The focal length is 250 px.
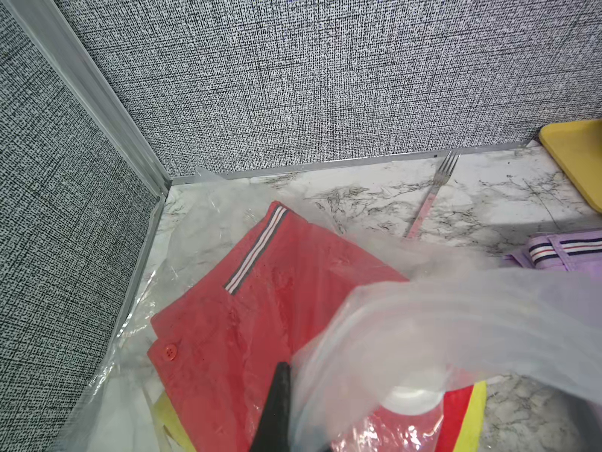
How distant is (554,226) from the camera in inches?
16.92

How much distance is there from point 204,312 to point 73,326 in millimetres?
268

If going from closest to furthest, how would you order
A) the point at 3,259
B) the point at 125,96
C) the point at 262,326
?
the point at 262,326 < the point at 3,259 < the point at 125,96

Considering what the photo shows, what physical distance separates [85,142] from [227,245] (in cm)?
29.1

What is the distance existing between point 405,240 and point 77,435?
0.546 m

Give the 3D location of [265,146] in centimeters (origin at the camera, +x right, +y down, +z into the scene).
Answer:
(-7.9, -15.9, 54.1)

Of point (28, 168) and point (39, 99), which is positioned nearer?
point (28, 168)

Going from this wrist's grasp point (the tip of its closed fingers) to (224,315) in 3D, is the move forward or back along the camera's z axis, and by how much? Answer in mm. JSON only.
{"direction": "forward", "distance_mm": 170}

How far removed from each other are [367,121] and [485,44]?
0.658 feet

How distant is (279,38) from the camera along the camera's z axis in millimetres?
405

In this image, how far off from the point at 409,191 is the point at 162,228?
1.575ft

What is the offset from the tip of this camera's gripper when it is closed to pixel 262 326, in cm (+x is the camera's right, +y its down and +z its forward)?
(-3.4, 4.5, 16.2)

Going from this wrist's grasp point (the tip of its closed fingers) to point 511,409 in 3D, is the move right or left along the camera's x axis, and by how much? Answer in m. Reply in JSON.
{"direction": "right", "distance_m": 0.251}

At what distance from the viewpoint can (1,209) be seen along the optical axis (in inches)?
11.28

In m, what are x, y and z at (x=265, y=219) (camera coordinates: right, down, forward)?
(-0.047, -0.008, 0.327)

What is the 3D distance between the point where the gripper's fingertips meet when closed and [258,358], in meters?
0.164

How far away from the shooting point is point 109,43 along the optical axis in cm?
39.1

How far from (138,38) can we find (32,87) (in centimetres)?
16.3

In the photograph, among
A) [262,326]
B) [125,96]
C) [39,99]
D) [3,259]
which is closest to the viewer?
[262,326]

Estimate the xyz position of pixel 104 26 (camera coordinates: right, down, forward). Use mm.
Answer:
(-307, -289, 376)

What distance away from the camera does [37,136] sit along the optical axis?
0.333m

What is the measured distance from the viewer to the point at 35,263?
1.043ft

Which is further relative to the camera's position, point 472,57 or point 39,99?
point 472,57

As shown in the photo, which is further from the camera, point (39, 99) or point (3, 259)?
point (39, 99)

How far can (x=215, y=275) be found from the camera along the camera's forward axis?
11.65 inches

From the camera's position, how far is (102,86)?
41.1 cm

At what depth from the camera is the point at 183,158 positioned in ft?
1.807
